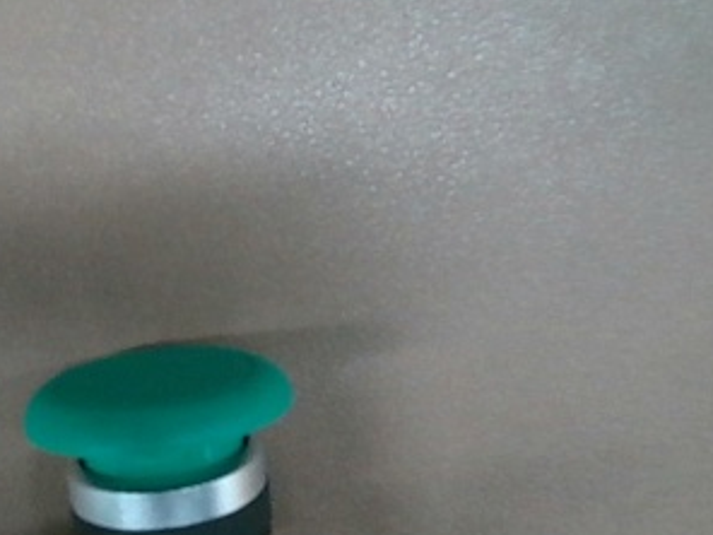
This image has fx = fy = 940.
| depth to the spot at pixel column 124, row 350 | 14.7 centimetres. |
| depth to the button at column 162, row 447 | 12.5 centimetres. |
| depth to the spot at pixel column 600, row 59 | 15.5 centimetres. |
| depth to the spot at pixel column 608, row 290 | 15.9 centimetres. |
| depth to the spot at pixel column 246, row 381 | 13.6 centimetres. |
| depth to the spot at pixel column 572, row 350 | 15.9 centimetres. |
